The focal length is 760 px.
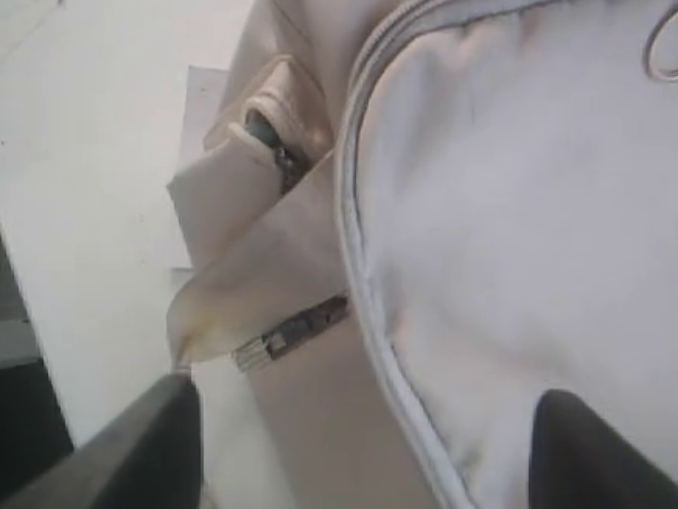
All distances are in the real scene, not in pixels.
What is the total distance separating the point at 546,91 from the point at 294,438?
0.177 meters

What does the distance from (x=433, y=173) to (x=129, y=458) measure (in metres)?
0.161

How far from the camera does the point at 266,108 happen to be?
0.773ft

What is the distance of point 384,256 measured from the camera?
0.224 meters

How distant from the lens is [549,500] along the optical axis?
10.9cm

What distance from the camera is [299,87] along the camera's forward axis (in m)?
0.236

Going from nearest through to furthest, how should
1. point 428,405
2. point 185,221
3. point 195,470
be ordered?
point 195,470, point 428,405, point 185,221

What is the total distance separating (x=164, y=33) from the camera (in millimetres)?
400

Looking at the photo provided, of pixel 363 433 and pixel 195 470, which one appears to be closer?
pixel 195 470

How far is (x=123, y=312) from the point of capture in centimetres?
36.6

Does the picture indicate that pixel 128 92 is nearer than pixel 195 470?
No

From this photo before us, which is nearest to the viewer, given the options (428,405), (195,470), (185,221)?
(195,470)

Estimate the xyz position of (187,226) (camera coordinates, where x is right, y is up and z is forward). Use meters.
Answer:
(-0.058, 0.011, 0.296)

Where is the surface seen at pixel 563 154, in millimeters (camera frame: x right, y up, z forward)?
(80, 35, 268)

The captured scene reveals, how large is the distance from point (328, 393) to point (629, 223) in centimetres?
13.4

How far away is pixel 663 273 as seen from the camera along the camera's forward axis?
0.297 m

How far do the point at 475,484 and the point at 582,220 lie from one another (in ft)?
0.367

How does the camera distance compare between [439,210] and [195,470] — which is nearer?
[195,470]

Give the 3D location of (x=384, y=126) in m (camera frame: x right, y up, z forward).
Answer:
(0.013, 0.036, 0.215)

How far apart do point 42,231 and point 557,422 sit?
1.060 ft

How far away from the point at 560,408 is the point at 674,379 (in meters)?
0.213

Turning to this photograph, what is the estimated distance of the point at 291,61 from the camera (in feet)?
0.777

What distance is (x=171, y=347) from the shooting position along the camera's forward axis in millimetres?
325
